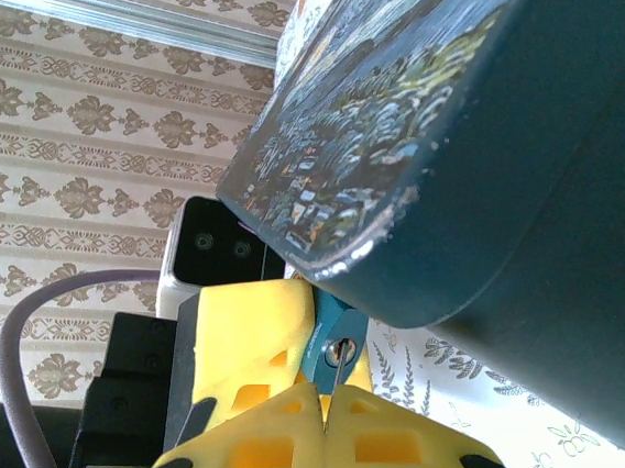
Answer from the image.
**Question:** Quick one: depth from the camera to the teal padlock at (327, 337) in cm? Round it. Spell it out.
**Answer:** ten centimetres

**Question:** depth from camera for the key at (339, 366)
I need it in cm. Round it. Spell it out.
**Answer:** eleven centimetres

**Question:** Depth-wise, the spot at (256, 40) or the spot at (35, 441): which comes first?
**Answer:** the spot at (35, 441)

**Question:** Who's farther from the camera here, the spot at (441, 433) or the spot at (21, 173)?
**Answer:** the spot at (21, 173)

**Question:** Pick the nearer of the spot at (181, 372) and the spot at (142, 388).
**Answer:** the spot at (181, 372)

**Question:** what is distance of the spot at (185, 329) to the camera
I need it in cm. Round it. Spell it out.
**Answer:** fourteen centimetres

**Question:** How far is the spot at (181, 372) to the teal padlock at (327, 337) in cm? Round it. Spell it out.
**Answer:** five centimetres

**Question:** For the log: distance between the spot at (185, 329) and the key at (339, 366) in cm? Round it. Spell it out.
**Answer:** six centimetres

